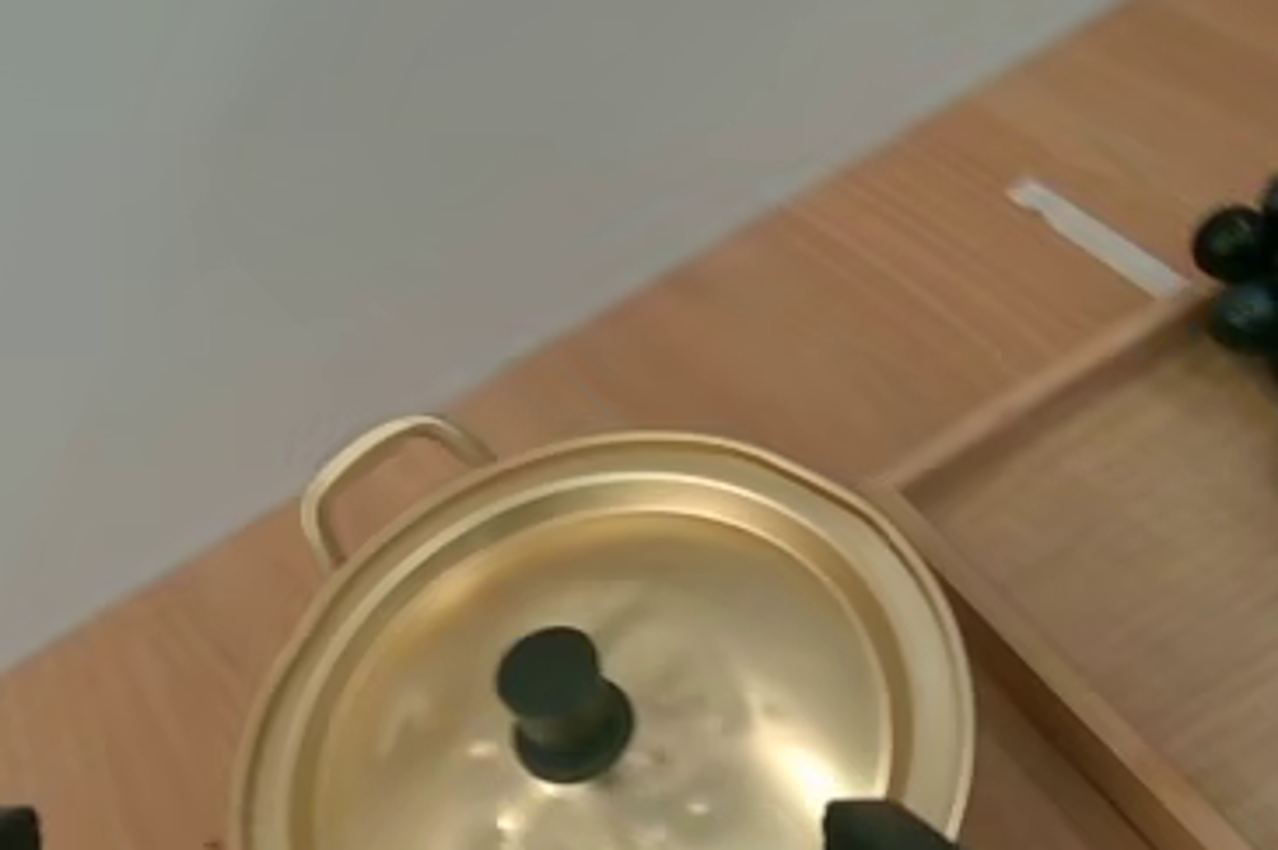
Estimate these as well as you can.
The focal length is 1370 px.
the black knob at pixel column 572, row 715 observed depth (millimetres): 277
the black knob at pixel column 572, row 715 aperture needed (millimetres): 21
